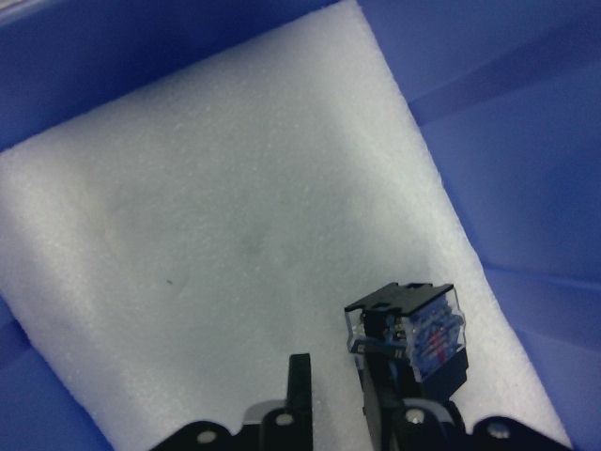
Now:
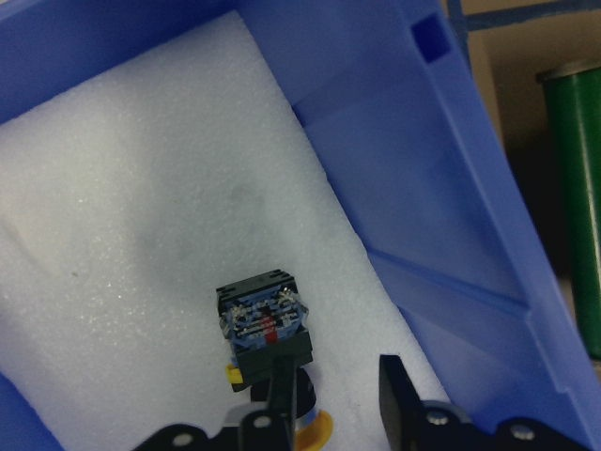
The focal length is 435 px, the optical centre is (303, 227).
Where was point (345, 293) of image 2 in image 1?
hidden
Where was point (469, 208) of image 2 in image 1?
out of view
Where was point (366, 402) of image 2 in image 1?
hidden
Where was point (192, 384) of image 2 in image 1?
hidden
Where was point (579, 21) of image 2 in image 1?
out of view
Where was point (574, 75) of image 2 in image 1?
out of view
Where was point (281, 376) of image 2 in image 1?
on the gripper
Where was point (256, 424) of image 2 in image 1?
on the gripper
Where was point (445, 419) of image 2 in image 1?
on the gripper
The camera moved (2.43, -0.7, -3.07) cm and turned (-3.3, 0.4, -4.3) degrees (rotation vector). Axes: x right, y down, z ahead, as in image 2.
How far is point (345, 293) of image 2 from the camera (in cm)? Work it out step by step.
In image 1: hidden, so can't triangulate
Depth by eye ≈ 22.8 cm
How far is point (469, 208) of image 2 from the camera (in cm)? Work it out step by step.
In image 1: out of view, so can't triangulate
Depth by eye ≈ 12.5 cm
